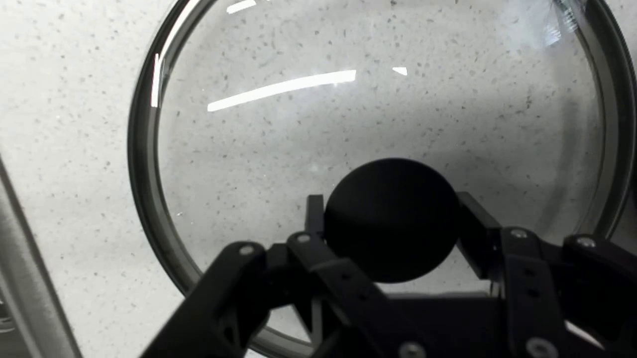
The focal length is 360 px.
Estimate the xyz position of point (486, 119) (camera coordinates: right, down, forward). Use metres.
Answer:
(0.105, -0.035, 0.231)

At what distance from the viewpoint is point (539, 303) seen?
0.264ft

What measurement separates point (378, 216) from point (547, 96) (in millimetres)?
153

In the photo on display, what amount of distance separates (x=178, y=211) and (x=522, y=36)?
250 millimetres

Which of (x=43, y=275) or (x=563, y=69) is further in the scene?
(x=43, y=275)

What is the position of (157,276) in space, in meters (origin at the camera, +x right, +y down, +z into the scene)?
(-0.128, 0.079, 0.281)

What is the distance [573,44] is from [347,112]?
0.452 ft

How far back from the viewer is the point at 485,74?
221 mm

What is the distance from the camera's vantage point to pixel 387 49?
21.7 cm

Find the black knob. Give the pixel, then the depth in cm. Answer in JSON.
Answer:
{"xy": [393, 219], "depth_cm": 14.9}

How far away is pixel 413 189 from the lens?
149 millimetres

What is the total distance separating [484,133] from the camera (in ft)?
0.767

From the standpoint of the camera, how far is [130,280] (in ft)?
0.930

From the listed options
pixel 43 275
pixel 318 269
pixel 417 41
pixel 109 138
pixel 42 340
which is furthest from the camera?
pixel 42 340

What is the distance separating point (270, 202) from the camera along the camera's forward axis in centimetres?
25.6

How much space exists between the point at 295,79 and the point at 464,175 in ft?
0.420

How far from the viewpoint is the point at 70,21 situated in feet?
0.717

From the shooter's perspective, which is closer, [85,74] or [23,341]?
[85,74]
